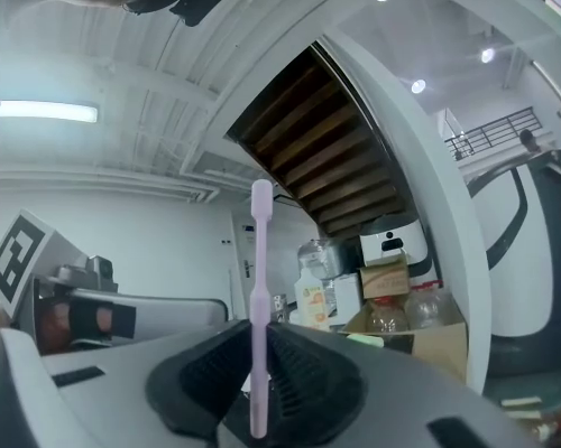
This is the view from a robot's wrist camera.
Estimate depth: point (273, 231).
roughly 3.75 m
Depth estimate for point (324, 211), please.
roughly 2.60 m
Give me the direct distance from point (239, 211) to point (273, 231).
roughly 0.89 m
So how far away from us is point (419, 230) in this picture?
roughly 1.12 m
